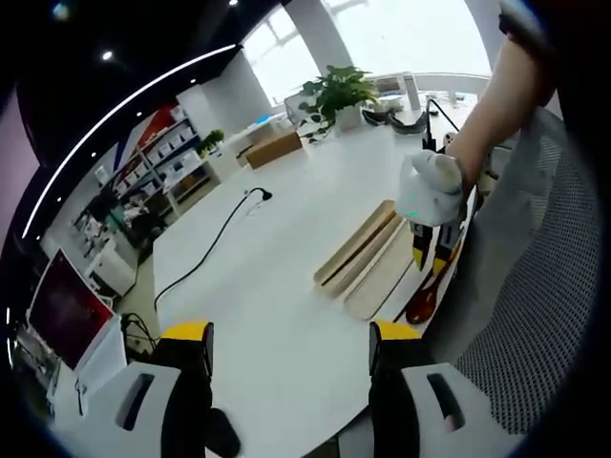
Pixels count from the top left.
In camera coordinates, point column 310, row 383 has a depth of 22.9 cm.
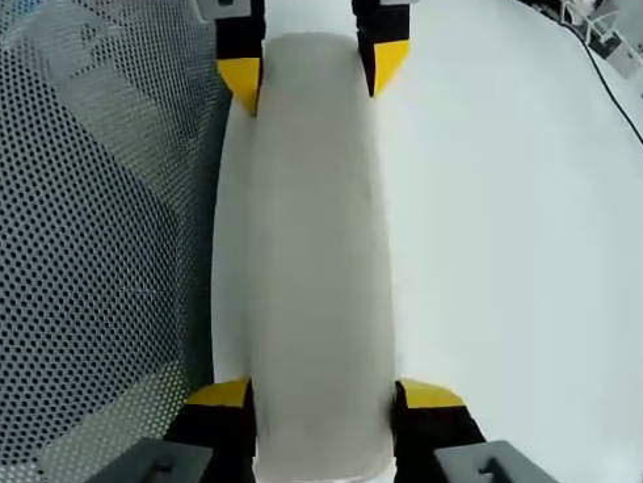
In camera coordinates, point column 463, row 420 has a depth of 6.6 cm.
